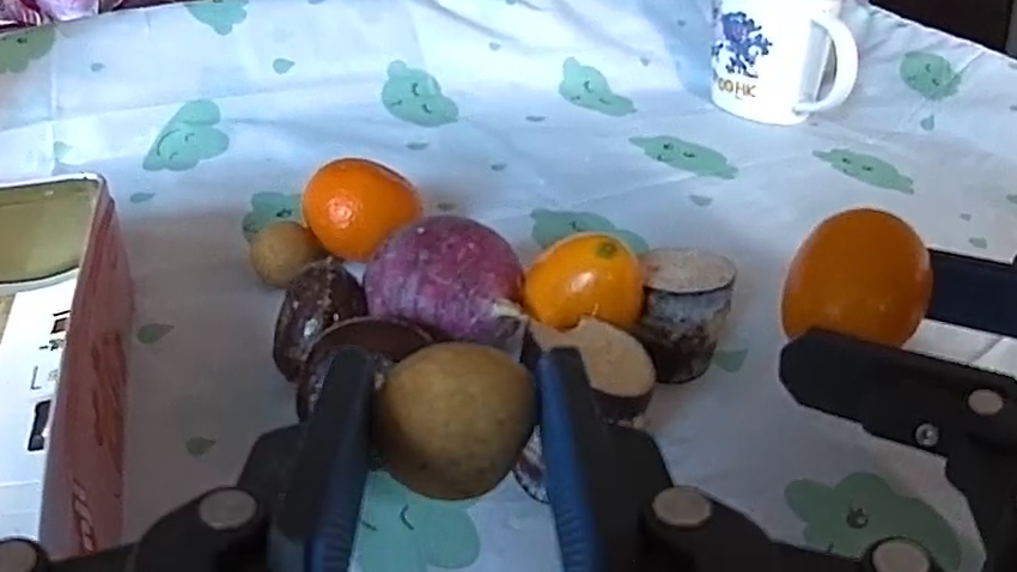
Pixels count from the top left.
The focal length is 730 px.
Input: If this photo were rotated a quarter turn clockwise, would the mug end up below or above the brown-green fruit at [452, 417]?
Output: below
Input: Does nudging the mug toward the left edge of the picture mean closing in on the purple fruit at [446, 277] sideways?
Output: yes
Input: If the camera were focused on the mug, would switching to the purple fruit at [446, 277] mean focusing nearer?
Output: yes
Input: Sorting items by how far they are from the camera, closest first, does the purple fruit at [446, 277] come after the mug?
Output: no
